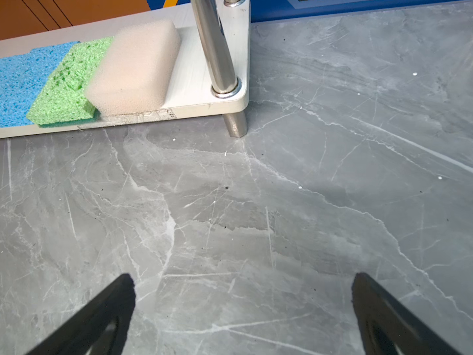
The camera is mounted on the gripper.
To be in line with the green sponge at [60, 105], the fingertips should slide 18 centimetres to the left.
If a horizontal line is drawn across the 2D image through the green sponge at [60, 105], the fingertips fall below it.
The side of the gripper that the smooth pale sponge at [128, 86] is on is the left.
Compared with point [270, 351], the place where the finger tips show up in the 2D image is higher.
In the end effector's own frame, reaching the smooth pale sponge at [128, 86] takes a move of 10 centimetres to the left, 5 centimetres up and 15 centimetres forward.
